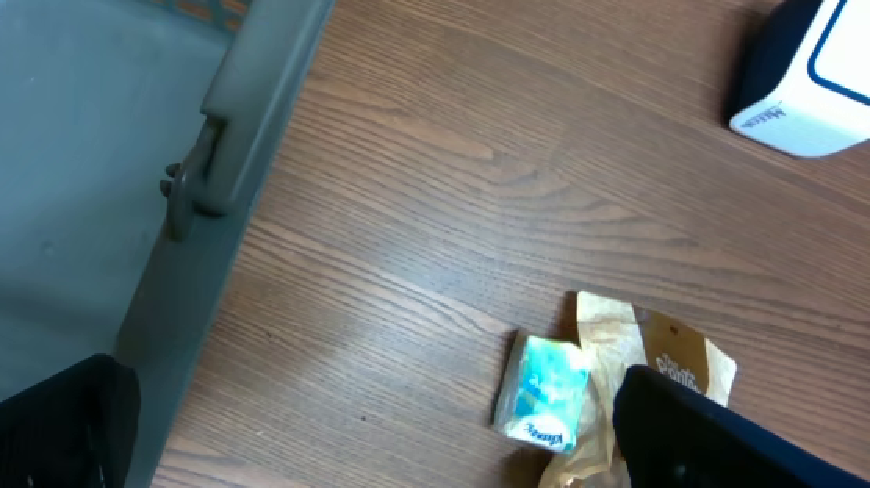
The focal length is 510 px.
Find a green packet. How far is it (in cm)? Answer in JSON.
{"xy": [542, 399], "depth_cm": 34.9}
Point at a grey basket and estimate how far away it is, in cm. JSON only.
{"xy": [64, 33], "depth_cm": 37.8}
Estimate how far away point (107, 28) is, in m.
0.382
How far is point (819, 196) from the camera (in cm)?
43.4
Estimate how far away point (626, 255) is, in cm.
40.7
